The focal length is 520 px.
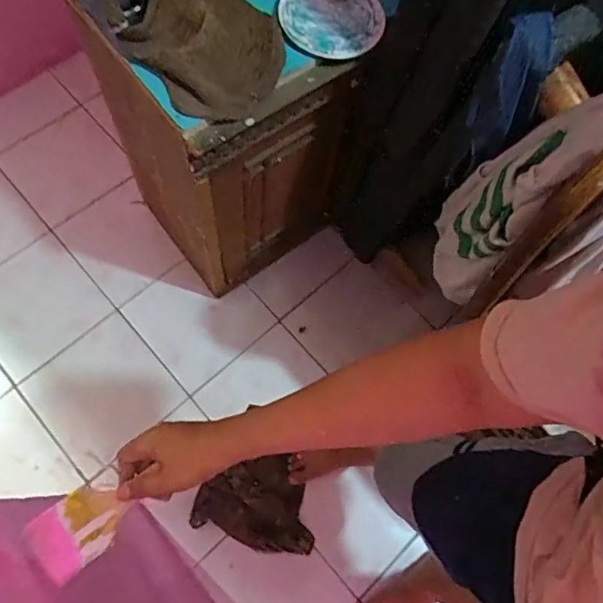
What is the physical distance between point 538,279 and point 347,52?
1.401 feet

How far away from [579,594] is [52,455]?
114.7 cm

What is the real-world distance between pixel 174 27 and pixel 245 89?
12.8cm

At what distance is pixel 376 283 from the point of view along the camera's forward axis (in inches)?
53.75

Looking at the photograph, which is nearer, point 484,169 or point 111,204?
point 484,169

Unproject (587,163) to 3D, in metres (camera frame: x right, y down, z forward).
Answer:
(0.303, -0.147, 0.557)

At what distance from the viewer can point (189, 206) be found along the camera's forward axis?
3.557 feet

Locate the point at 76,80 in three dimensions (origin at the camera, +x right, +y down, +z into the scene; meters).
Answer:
(-0.669, -0.655, 1.502)

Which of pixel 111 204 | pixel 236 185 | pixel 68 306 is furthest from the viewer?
pixel 111 204

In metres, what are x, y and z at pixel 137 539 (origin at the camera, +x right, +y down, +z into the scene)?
(-0.349, 0.504, 1.103)

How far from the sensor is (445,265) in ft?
2.826

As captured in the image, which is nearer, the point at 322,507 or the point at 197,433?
the point at 197,433

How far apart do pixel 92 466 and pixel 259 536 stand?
0.420 m

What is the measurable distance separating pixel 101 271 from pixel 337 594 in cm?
95.9

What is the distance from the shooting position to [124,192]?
1.417 m

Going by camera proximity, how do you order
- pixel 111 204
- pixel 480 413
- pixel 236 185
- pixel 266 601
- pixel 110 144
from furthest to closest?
pixel 110 144 > pixel 111 204 > pixel 266 601 > pixel 236 185 > pixel 480 413

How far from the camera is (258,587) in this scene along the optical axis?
1.151 meters

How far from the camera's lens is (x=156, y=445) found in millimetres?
521

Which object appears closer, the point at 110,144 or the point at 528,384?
the point at 528,384

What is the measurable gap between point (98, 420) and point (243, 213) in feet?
1.995

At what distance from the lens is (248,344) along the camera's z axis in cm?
136.8

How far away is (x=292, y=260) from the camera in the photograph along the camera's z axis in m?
1.367

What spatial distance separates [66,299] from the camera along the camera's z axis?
4.267 feet
